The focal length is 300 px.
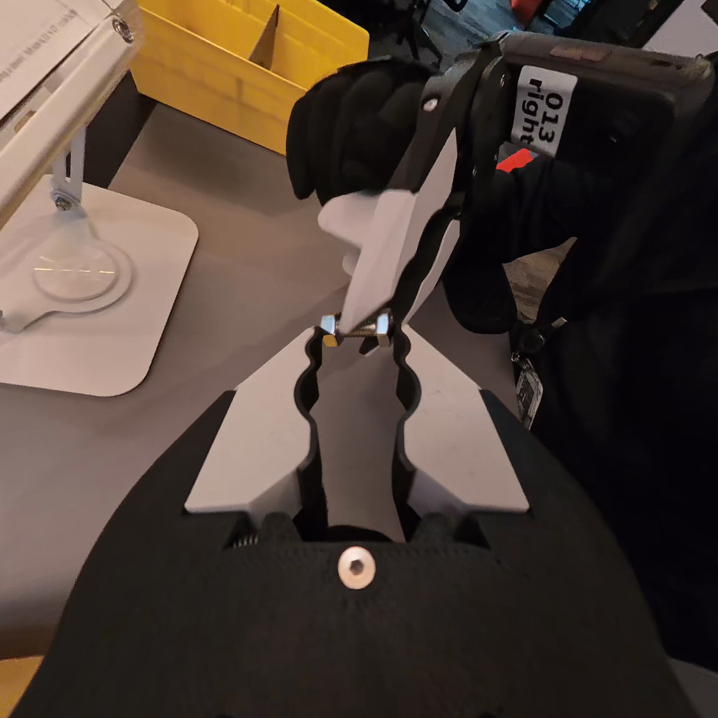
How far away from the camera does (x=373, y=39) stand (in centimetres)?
195.2

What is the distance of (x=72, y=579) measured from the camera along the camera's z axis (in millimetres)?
229

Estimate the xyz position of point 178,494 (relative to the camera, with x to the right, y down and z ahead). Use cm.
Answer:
(-3.8, 2.9, 6.4)

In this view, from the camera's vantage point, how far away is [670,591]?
0.966ft

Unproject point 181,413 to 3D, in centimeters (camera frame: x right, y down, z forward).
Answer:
(-17.3, 5.3, 29.2)

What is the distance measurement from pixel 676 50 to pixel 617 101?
583 mm

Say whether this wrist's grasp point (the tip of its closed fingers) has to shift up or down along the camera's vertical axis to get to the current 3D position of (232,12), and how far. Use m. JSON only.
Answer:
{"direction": "up", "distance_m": 0.504}

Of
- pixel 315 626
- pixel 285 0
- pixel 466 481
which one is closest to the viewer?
pixel 315 626

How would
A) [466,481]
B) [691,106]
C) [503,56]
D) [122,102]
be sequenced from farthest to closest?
[122,102] > [503,56] > [691,106] > [466,481]

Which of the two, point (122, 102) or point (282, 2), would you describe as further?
point (282, 2)

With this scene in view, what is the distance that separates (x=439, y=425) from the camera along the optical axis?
0.081m

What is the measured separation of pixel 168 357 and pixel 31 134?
191 mm

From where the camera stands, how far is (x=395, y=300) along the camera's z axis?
16.3 cm

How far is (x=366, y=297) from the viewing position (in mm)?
134

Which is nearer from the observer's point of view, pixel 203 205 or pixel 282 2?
pixel 203 205

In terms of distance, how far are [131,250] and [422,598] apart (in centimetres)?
40.9

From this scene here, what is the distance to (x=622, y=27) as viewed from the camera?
2013mm

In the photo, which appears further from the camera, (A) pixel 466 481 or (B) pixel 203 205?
(B) pixel 203 205

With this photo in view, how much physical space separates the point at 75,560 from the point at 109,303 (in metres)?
0.221

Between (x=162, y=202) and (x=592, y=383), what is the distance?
0.542 metres

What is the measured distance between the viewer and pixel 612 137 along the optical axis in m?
0.142

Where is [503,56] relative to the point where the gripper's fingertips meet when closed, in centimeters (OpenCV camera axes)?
(7.5, -14.0, 0.4)

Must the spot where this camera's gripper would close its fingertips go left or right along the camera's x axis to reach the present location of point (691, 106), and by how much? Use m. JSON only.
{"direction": "right", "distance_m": 0.132}

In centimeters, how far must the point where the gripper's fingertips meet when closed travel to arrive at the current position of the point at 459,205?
9.6

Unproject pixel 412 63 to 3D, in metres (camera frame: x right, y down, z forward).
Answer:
(0.028, -0.158, 0.160)

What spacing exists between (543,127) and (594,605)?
0.210 metres

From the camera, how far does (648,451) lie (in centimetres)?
29.4
